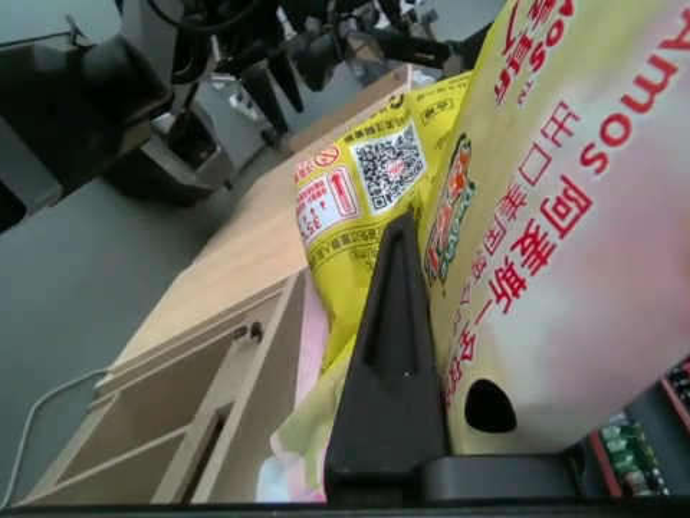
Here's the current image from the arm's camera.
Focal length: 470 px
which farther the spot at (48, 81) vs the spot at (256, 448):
spot at (256, 448)
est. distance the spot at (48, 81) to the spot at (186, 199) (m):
1.307
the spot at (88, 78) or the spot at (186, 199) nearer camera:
spot at (88, 78)
